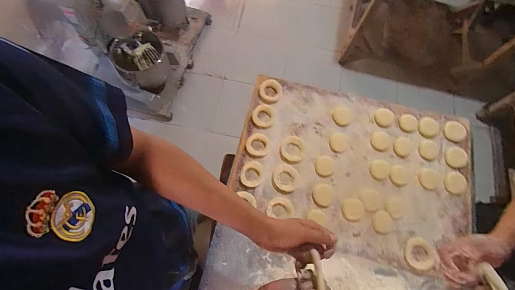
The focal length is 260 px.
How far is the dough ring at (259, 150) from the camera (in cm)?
68.8
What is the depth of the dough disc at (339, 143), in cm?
69.7
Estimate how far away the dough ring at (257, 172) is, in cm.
65.8
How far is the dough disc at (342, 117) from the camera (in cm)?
72.1
